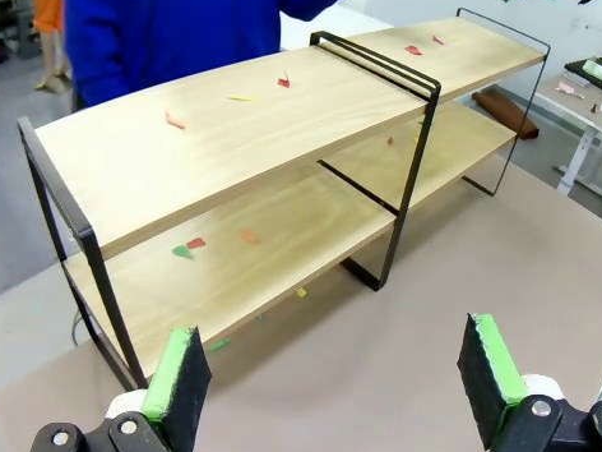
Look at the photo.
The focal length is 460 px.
[request] Which is closer to the camera if you compare pixel [188, 127] and pixel [458, 75]? Answer in a sentence.
[reply] Comparing pixel [188, 127] and pixel [458, 75], the smaller distance from the camera belongs to pixel [188, 127].
[request] Which lies at a shorter distance from the camera: pixel [181, 8] or pixel [458, 203]? Answer in a sentence.
[reply] The nearer to the camera, of pixel [181, 8] and pixel [458, 203], is pixel [181, 8].
[request] Camera-to-pixel [8, 87] range? Answer in a sentence.
[reply] From the viewpoint of this photo, pixel [8, 87] is 111.0 inches away.
[request] So how far is pixel [181, 8] from pixel [458, 203]? Answer in a sentence.
[reply] Measured point to point, pixel [181, 8] and pixel [458, 203] are 26.0 inches apart.
[request] I'd like the distance from the camera to pixel [403, 261]. Answer in a sentence.
[reply] Relative to the camera, pixel [403, 261] sits at a depth of 31.3 inches.
[request] the depth at pixel [139, 142]? Answer in a sentence.
[reply] From where the picture was taken, pixel [139, 142] is about 15.7 inches away.
